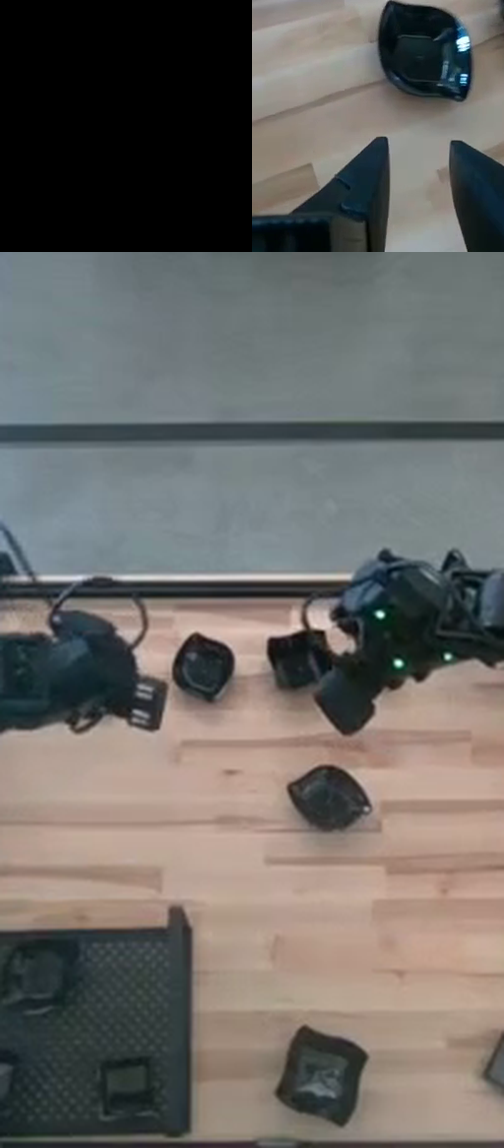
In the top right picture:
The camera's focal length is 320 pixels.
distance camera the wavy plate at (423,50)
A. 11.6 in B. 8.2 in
A.
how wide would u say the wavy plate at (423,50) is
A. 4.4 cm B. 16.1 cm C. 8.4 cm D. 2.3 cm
C.
